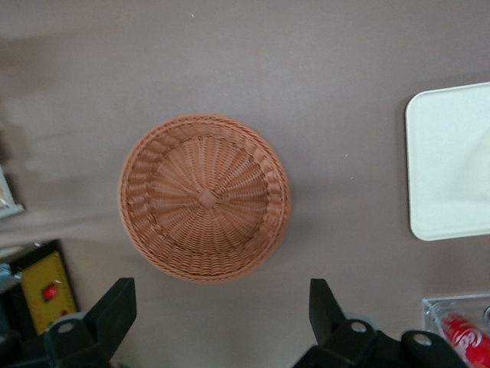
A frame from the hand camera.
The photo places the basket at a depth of 541 mm.
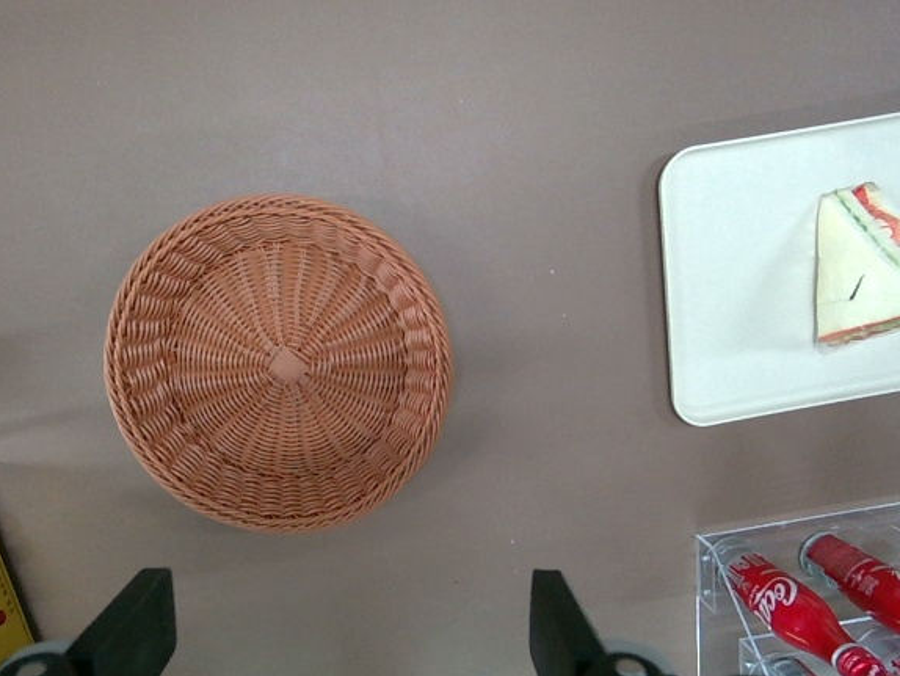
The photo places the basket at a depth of 552 mm.
